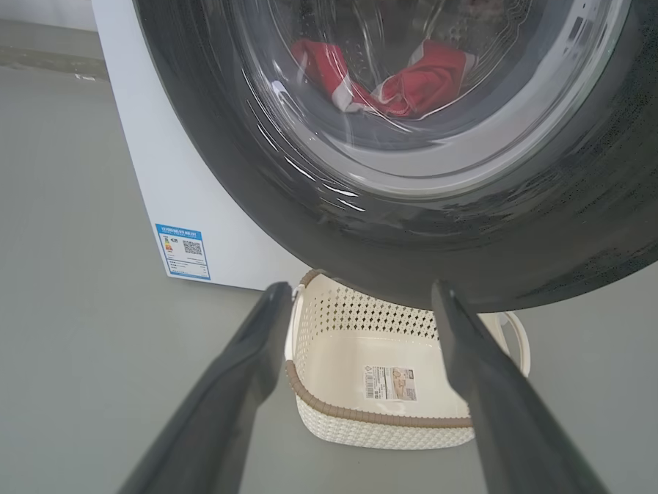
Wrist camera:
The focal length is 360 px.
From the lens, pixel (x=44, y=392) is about 48.2 cm away.
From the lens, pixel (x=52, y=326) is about 55.0 cm away.
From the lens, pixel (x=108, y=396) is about 48.8 cm away.
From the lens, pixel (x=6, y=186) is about 75.1 cm away.
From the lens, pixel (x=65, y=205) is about 73.7 cm away.
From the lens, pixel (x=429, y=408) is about 51.7 cm away.
